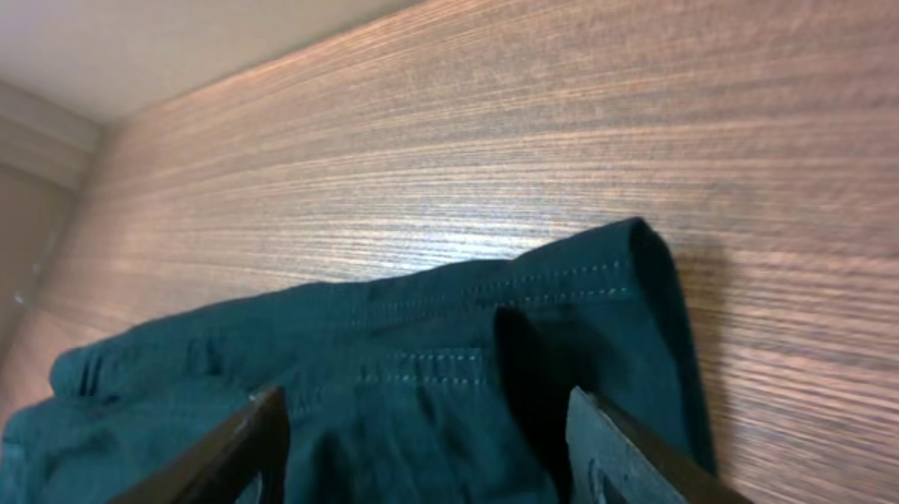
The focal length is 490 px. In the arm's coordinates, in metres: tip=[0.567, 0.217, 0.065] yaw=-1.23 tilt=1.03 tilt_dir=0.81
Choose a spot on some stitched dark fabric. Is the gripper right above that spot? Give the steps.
Stitched dark fabric: at (75, 449)
Going straight down, the gripper lands at: (585, 429)
Error right in the picture ≈ -0.332 m
Error up in the picture ≈ -0.004 m
Picture right, in the arm's axes = (cos(yaw), sin(yaw)) = (cos(-1.23), sin(-1.23)) = (0.334, -0.942)
Picture up, in the arm's axes = (-sin(yaw), cos(yaw)) = (0.942, 0.334)
Move = error right × picture right + error up × picture up = -0.332 × (0.334, -0.942) + (-0.004) × (0.942, 0.334) = (-0.115, 0.311) m
Goal = tip + move = (0.567, 0.217) + (-0.115, 0.311) = (0.452, 0.528) m
Length of the move = √((-0.115)² + 0.311²) = 0.332 m
Lined up (within 0.02 m)? 0.332 ≥ 0.02, so no
